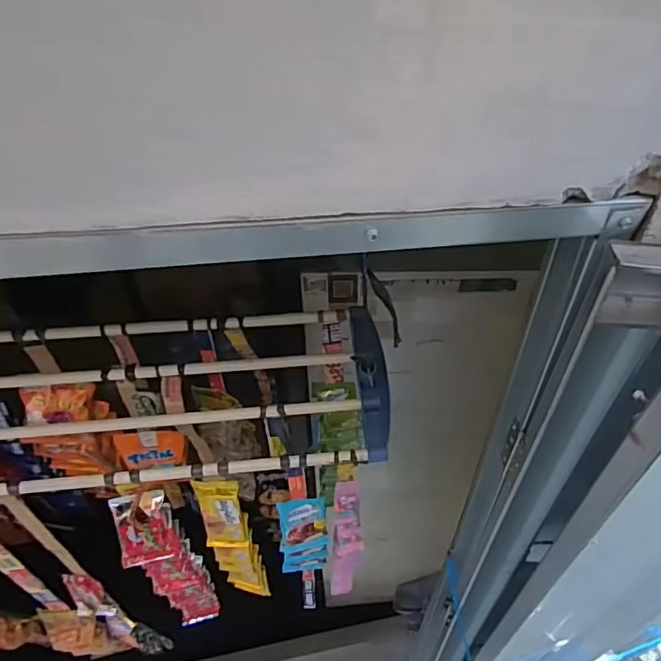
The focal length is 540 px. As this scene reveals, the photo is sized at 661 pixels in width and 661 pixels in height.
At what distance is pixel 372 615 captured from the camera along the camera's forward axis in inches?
80.94

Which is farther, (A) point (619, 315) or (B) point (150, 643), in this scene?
(B) point (150, 643)

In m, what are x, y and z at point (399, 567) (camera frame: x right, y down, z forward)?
(0.279, 0.943, 2.014)

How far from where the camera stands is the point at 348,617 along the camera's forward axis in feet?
6.836

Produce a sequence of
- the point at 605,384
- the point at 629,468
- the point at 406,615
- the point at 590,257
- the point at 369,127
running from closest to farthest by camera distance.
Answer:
the point at 369,127 < the point at 629,468 < the point at 590,257 < the point at 605,384 < the point at 406,615

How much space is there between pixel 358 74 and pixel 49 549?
2.707ft

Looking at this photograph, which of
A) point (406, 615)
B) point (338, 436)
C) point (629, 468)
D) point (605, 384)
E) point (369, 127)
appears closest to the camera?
point (369, 127)

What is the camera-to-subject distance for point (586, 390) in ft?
1.998

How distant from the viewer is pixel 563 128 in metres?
0.401

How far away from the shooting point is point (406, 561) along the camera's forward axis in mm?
1987

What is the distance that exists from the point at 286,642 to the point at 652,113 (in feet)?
7.545

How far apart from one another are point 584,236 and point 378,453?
388mm

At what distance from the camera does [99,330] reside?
85.8 cm

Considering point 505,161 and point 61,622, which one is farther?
point 61,622

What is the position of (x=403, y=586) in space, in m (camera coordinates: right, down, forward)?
(0.300, 1.038, 2.043)

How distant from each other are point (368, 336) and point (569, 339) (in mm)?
329

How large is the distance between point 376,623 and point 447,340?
4.790 feet

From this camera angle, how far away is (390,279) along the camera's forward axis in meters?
1.015

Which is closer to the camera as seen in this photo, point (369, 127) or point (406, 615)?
point (369, 127)

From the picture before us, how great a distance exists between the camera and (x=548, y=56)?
0.368 m

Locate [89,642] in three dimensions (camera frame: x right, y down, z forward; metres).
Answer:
(-0.476, 0.631, 1.073)

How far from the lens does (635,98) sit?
0.393 metres
